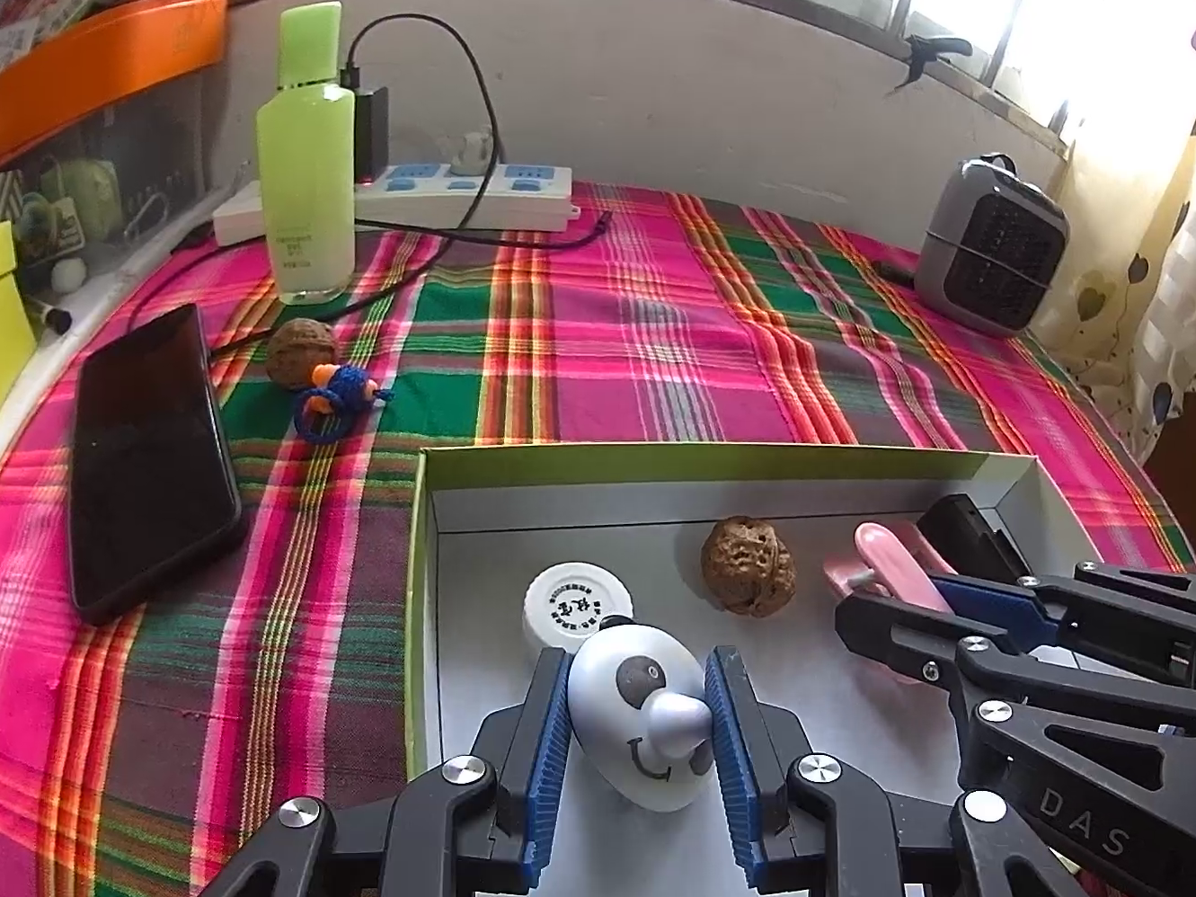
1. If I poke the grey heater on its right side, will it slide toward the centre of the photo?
yes
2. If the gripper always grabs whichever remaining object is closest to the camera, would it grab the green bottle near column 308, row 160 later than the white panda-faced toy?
yes
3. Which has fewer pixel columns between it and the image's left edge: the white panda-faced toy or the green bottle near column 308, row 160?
the green bottle
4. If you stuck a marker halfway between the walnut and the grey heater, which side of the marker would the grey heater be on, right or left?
right
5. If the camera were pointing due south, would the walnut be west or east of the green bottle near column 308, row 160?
west
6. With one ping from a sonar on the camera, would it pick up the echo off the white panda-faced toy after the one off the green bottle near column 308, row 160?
no
